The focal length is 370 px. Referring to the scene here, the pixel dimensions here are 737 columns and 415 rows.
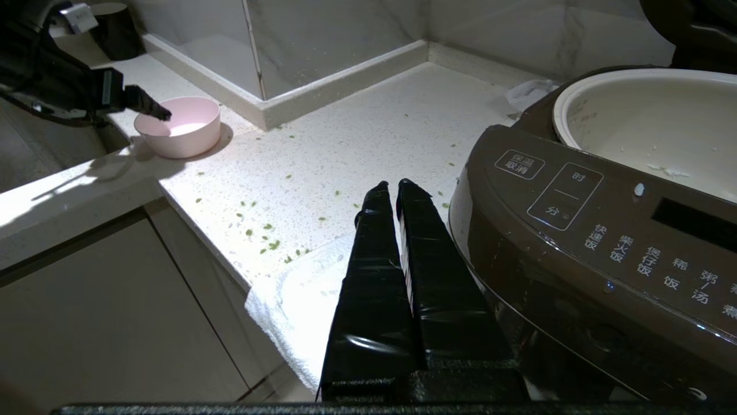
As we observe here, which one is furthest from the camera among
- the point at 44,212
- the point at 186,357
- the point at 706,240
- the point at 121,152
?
the point at 186,357

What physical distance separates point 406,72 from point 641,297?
27.43 inches

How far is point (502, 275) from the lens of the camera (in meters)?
0.188

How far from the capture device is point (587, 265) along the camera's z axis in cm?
15.7

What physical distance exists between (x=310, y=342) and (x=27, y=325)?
1.515ft

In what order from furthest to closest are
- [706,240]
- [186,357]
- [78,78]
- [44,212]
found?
1. [186,357]
2. [44,212]
3. [78,78]
4. [706,240]

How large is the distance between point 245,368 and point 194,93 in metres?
0.668

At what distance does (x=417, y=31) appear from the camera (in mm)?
771

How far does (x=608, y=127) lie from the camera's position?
36.5 cm

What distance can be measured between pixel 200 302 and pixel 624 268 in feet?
2.412

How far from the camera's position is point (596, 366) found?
167mm

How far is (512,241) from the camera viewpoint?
0.177 meters

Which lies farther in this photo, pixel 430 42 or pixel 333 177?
pixel 430 42

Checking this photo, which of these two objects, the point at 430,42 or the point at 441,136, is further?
the point at 430,42

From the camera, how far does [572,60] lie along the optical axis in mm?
625

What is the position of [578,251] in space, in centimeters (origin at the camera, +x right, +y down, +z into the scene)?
(9.2, 1.9, 16.2)

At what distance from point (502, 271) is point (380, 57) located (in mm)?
630

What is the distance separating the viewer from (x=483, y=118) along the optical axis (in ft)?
2.051

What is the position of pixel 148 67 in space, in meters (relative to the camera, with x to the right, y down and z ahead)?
(-0.473, -0.304, 0.783)

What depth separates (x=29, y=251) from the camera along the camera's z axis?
0.456 m

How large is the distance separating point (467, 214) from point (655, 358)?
0.338ft

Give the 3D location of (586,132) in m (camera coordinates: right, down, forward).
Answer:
(0.211, -0.075, 0.356)

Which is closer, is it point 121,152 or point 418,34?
point 121,152
